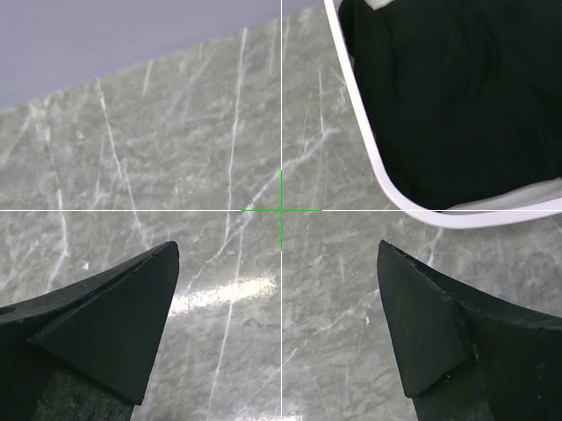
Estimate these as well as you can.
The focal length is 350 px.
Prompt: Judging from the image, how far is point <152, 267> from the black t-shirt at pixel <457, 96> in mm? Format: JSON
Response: {"value_mm": 377}

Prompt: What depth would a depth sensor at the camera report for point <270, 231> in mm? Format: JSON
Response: {"value_mm": 416}

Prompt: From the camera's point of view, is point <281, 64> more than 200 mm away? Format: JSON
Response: {"value": true}

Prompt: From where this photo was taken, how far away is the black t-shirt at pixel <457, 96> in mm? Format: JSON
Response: {"value_mm": 379}

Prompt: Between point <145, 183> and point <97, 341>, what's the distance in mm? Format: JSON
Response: {"value_mm": 410}

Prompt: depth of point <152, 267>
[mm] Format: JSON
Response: {"value_mm": 123}

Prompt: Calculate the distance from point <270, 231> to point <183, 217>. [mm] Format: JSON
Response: {"value_mm": 119}

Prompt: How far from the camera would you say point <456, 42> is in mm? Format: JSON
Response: {"value_mm": 387}

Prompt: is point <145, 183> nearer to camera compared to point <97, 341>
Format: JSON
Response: {"value": false}

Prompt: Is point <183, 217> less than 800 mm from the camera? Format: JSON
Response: {"value": true}

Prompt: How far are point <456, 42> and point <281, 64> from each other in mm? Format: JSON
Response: {"value_mm": 216}

